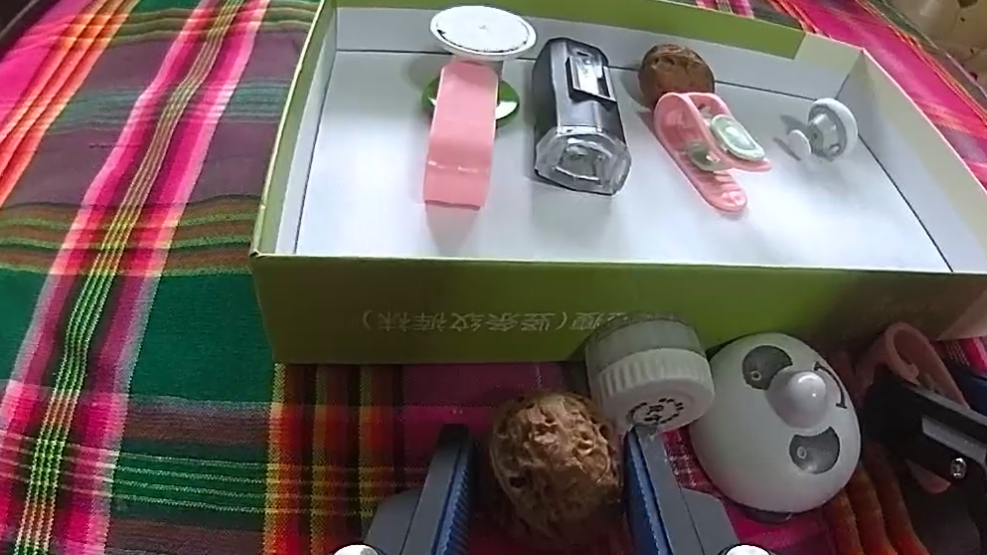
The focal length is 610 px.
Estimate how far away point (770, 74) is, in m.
0.26
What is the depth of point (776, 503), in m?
0.13
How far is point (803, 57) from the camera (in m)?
0.25
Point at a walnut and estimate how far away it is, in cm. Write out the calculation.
Location: (553, 466)
Endpoints: (496, 488), (615, 449)
Size in pixels = sqrt((615 - 496)**2 + (488 - 449)**2) = 125 px
Actual size ~ 2.3 cm
Distance from the camera = focal length * actual size / size in pixels = 610 * 2.3 / 125 = 11.2 cm
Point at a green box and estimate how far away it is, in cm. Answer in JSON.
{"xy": [447, 308], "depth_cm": 12.3}
